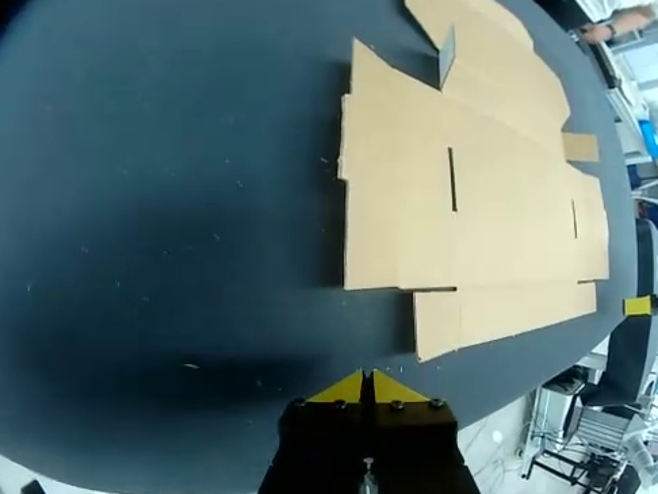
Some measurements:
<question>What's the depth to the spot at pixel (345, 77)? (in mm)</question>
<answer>Around 149 millimetres.</answer>
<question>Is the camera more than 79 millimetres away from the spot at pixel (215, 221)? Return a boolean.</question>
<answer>True</answer>
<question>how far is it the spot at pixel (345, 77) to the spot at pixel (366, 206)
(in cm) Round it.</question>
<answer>Around 9 centimetres.</answer>
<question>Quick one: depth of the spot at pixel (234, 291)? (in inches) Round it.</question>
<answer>Around 5 inches.</answer>
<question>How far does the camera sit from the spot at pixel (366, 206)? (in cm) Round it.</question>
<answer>Around 13 centimetres.</answer>
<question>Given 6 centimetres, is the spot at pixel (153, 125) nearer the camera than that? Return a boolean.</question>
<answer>False</answer>
